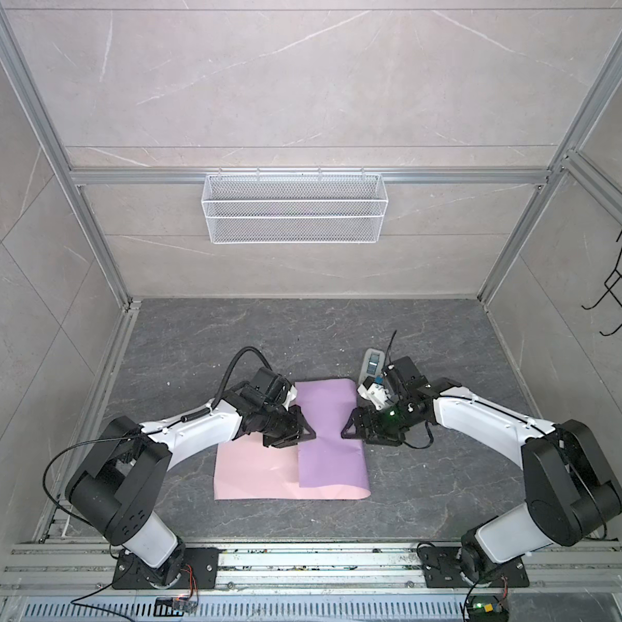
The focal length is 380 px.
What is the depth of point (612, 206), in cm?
75.8
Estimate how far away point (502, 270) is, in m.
1.15
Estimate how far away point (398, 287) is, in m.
1.24
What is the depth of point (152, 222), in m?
1.04
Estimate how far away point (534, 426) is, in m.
0.50
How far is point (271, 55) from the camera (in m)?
0.75
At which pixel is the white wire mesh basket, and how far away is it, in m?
(235, 215), 0.952 m
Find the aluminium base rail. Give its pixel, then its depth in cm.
(42, 581), 75.7 cm
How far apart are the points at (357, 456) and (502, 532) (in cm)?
30.1
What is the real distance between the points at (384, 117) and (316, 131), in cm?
15.2
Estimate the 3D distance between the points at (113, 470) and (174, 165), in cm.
72.7
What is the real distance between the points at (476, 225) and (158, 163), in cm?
86.6
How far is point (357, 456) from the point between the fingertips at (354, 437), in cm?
4.9
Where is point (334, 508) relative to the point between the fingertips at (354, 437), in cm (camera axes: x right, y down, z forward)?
-5.0, 14.4, -3.9
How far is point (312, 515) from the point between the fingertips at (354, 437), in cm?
19.0
